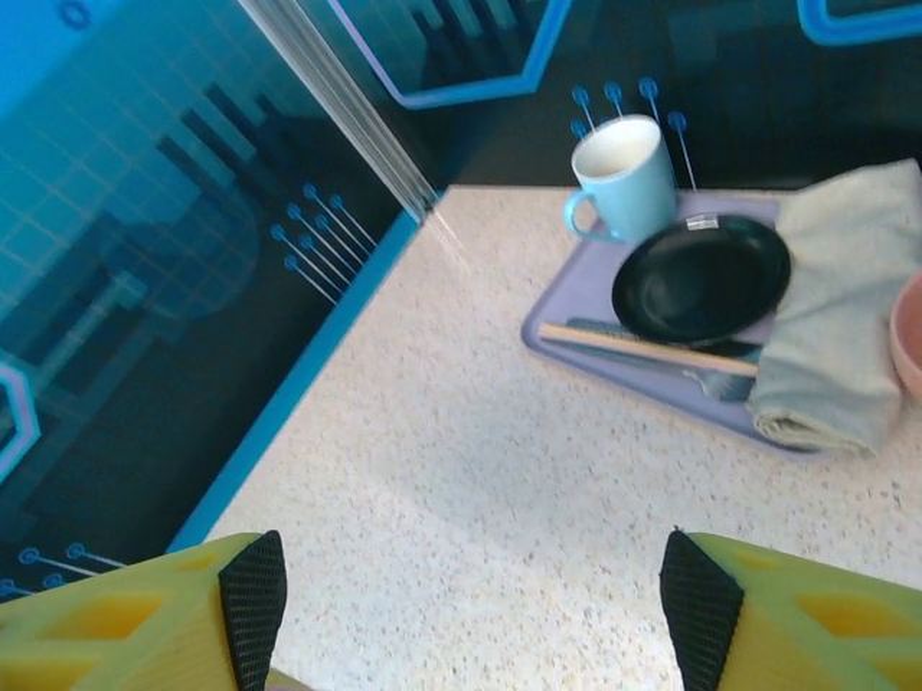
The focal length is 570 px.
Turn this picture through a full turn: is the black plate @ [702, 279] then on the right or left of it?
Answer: Right
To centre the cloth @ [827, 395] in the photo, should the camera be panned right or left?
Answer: Right
